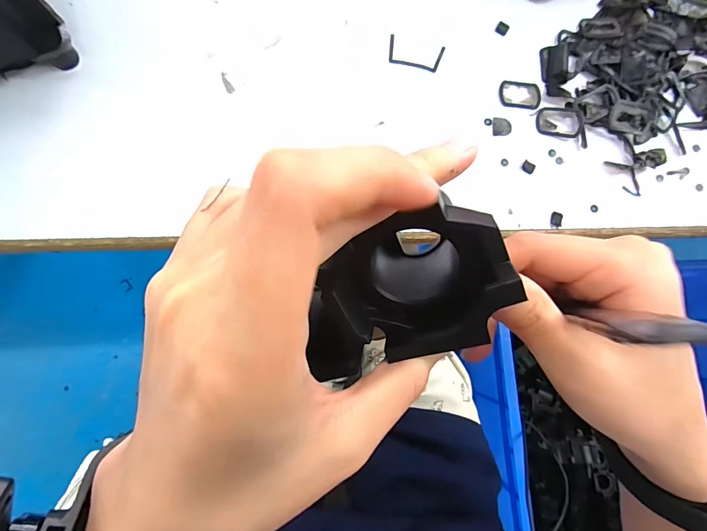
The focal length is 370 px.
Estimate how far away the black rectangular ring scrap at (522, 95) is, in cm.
21.1
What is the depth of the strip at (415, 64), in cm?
20.9
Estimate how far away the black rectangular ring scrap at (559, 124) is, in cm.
21.1
